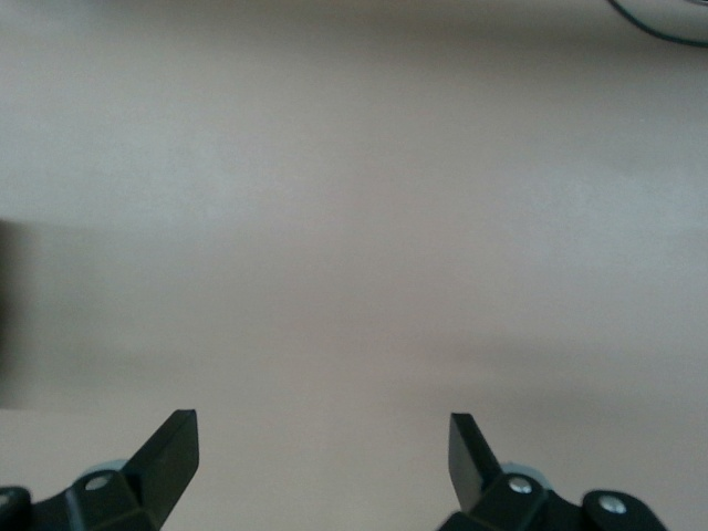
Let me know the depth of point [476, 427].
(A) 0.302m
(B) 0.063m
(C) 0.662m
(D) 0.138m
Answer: (D) 0.138m
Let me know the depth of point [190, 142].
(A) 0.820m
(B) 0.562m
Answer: (B) 0.562m
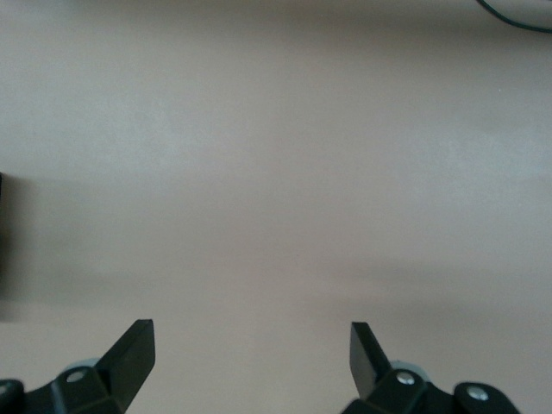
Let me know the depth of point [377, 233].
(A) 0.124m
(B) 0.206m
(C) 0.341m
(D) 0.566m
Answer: (D) 0.566m
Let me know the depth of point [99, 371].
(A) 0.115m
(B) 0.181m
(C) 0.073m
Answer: (A) 0.115m
